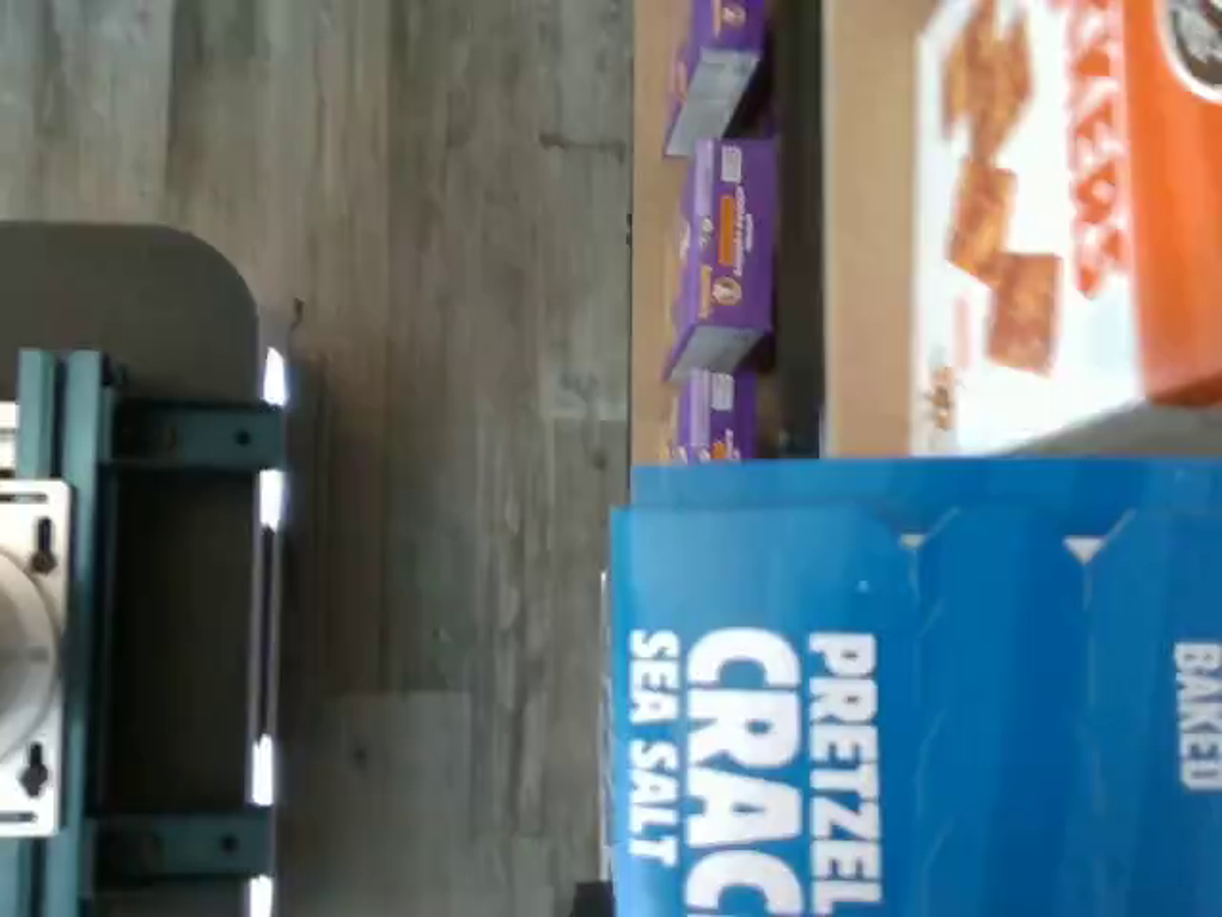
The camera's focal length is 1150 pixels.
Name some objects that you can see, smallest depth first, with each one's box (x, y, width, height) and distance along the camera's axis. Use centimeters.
1. orange cracker box: [911, 0, 311, 453], 24.6 cm
2. purple box: [664, 371, 92, 93], 80.4 cm
3. purple box: [664, 139, 113, 241], 81.8 cm
4. purple box: [664, 0, 104, 157], 84.7 cm

